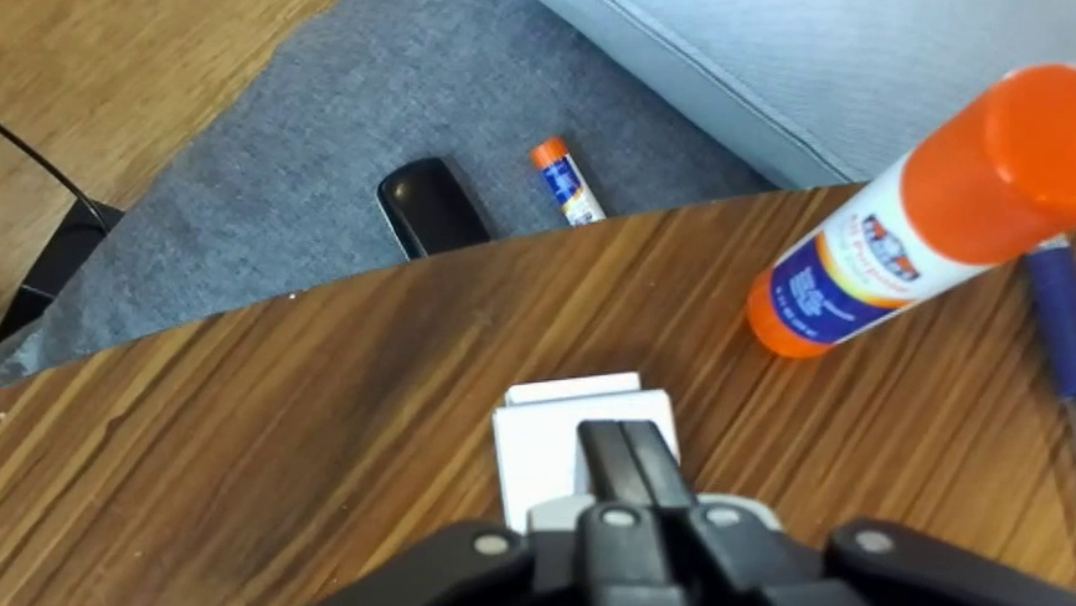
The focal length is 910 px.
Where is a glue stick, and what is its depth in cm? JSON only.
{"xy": [1025, 168], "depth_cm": 14.3}
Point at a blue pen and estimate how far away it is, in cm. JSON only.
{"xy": [1053, 270], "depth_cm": 24.2}
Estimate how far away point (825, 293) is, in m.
0.20
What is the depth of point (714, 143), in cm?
77.2
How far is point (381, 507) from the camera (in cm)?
22.9
